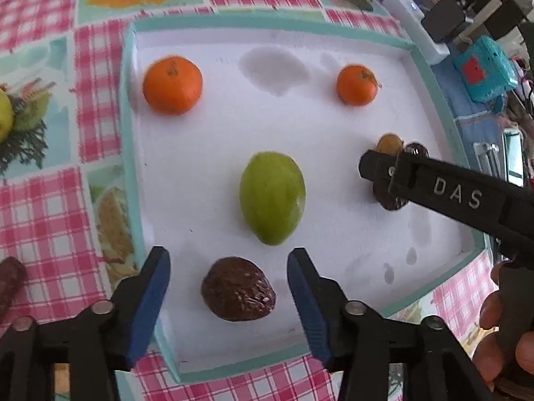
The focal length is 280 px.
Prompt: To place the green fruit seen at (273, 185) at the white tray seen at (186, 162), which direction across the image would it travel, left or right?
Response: left

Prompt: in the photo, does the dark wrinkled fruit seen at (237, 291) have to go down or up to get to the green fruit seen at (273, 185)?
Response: up

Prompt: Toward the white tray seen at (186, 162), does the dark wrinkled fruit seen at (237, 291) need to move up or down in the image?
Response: up

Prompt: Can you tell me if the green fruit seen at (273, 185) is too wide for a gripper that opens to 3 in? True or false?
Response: false

